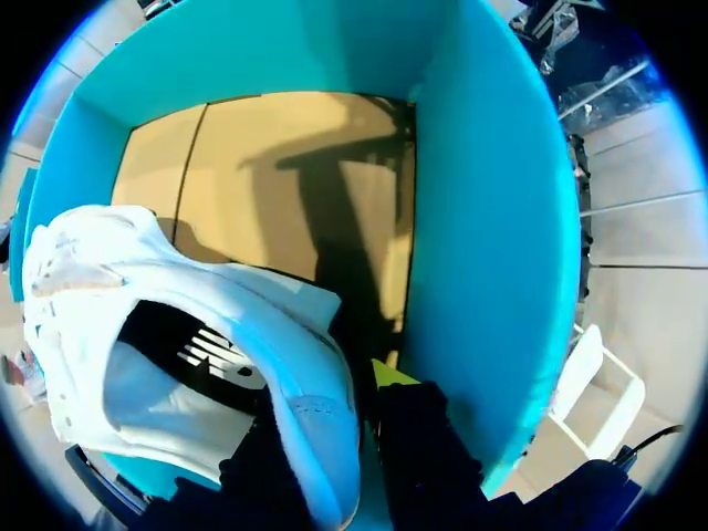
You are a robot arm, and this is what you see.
Q1. Give me the range from the camera to the surface at (x=300, y=174). (in m) Number only.
A1. 0.170

Q2. Where along the depth axis is the surface at (x=184, y=200), counting from the camera, in m? Number only.
A2. 0.167

Q3. Can you tell if the surface at (x=507, y=238) is more than 0.026 meters away from the camera? Yes or no?
A3. Yes.

Q4. Tell me how far into the scene the surface at (x=187, y=187) sits, measured from the camera. (in m) Number only.
A4. 0.167

Q5. Checking: how far is the surface at (x=461, y=324) from my camera right now, in m? Number only.
A5. 0.091

